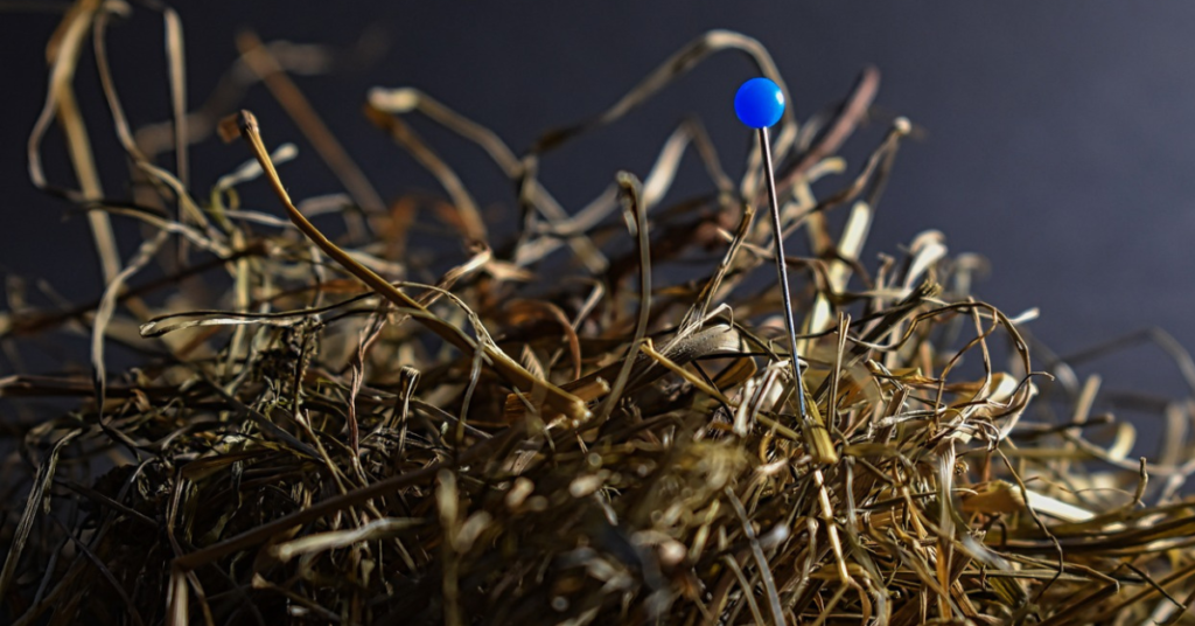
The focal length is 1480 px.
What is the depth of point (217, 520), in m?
0.132
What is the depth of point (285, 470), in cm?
12.9
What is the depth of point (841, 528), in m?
0.117
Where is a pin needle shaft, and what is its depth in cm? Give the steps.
Location: (783, 269)
Edge pixels: (763, 127), (804, 422)
Size in the image = sqrt((804 - 763)^2 + (422 - 127)^2) = 298 px
True size ≈ 2.5 cm
Distance = focal length * true size / size in the image = 1480 * 2.5 / 298 = 12.4 cm
